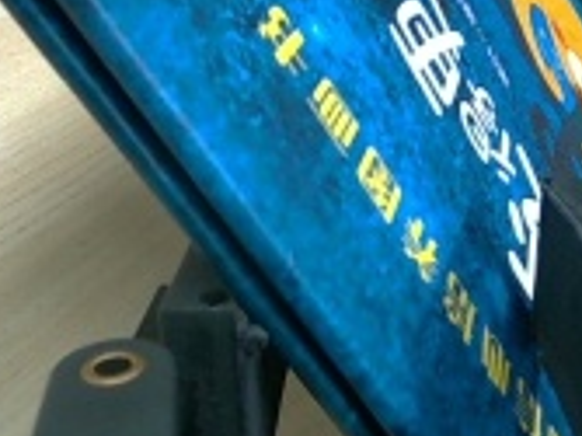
> The point at <489, 381> — depth? A rough figure will do.
9 cm.
> How far does the point at <50, 137> lie from the point of view of this shot? A rough figure will do.
18 cm.
> What's the z-distance of the point at <193, 169> from the camera? A rough figure will do.
6 cm.
> Report the depth value at the point at <106, 169>. A rough figure will do.
19 cm.
> Checking: how far is the point at <412, 326> from my camera right now? A rough figure will do.
8 cm.
